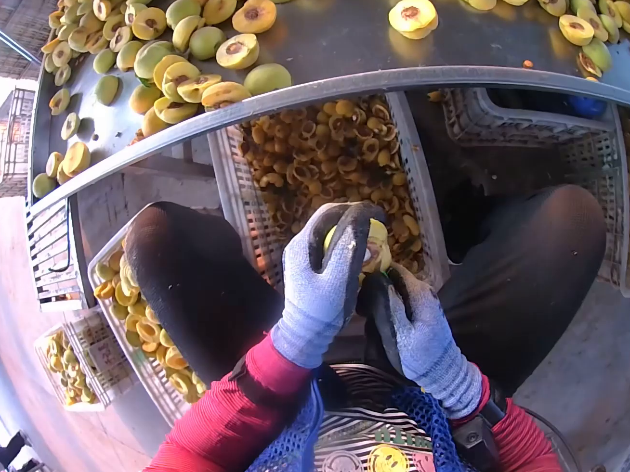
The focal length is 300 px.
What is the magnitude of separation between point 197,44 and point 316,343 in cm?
41.7

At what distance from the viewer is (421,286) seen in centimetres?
23.8

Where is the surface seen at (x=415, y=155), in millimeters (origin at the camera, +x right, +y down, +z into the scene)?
(158, -130, 437)

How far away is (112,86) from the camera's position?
1.318 feet

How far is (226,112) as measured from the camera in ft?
1.007

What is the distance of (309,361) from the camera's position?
23.5 centimetres

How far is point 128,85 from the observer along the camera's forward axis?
408 millimetres

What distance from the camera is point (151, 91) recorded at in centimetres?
36.3

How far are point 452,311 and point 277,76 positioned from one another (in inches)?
13.77

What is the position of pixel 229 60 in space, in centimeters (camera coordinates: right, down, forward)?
(-10.6, -23.0, 32.3)

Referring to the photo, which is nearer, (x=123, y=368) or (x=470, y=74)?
(x=470, y=74)

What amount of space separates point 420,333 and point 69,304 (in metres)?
1.554

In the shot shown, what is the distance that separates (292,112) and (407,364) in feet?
1.627

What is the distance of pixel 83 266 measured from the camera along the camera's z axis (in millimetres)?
803

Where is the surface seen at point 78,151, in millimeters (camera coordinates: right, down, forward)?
(-426, -169, 396)

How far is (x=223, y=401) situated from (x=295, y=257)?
0.155m

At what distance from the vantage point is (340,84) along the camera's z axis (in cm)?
27.9

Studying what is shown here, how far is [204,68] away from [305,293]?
368 millimetres

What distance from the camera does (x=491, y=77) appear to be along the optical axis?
0.244m
